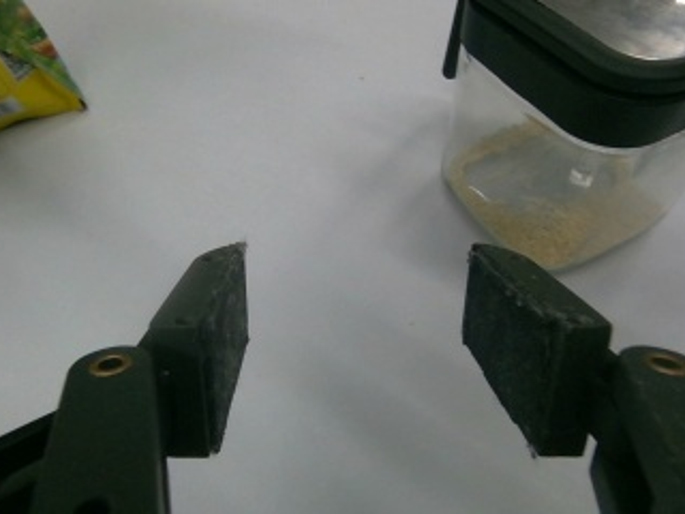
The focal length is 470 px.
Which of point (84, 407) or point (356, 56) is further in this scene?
point (356, 56)

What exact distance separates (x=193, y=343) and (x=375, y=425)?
99 mm

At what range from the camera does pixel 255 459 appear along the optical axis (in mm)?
148

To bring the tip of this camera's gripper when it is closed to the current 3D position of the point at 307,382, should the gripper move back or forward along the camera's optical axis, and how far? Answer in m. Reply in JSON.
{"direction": "forward", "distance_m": 0.048}

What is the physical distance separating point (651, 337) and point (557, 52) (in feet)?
0.34

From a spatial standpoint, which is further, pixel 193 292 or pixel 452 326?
pixel 452 326

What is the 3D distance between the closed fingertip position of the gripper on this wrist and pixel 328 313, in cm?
6.5

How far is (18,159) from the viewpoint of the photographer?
234mm

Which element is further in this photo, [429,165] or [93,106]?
[93,106]

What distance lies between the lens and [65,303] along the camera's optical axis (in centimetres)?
18.5

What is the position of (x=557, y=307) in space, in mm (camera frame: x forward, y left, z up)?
(77, -35, -8)

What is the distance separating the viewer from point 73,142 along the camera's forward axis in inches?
9.41

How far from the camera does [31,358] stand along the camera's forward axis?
0.17 metres

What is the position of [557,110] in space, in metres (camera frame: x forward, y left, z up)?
(0.128, -0.058, 0.040)

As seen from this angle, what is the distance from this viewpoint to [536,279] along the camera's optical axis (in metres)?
0.09

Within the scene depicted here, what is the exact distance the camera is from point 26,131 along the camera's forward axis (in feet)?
0.81

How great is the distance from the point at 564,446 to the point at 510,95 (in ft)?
0.35

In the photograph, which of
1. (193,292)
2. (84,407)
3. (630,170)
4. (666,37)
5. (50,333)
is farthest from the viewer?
(50,333)

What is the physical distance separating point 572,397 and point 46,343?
0.18 metres

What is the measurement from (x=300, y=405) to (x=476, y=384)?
0.194 feet

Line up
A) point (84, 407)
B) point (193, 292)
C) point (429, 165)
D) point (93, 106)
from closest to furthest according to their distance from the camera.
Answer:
point (84, 407)
point (193, 292)
point (429, 165)
point (93, 106)

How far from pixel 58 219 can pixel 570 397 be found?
0.22 m

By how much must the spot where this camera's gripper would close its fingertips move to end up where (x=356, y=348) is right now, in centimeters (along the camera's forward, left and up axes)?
(5.4, -0.1, -2.6)

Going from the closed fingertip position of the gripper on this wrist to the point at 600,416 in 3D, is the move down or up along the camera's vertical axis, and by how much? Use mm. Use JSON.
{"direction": "down", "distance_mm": 18}

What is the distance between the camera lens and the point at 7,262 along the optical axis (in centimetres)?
19.8

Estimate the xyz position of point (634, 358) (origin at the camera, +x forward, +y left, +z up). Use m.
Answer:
(0.070, -0.043, -0.015)

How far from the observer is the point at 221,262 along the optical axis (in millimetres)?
90
